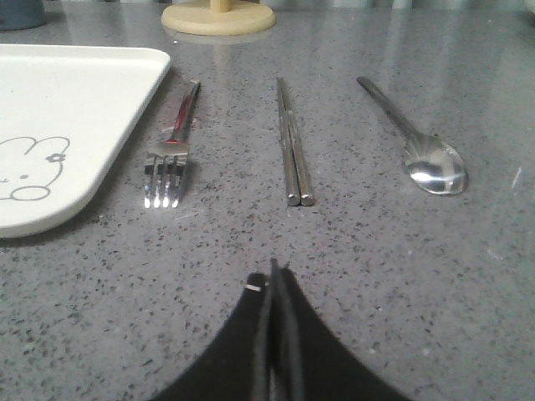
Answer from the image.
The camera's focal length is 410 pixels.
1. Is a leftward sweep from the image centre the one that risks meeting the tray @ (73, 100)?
Yes
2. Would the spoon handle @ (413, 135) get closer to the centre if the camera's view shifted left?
No
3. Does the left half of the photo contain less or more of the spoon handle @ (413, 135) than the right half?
Less
